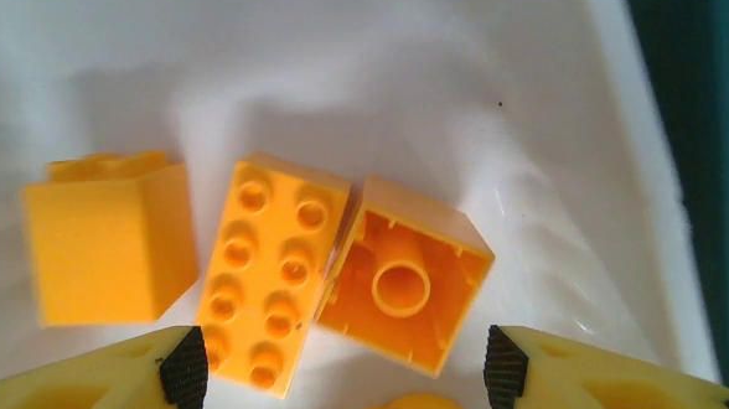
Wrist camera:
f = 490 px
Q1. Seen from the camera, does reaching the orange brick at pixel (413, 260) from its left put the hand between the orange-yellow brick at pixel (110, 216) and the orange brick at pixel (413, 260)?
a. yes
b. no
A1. a

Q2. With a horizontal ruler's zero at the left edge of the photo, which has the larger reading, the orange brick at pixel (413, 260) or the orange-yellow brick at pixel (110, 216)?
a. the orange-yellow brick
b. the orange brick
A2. b

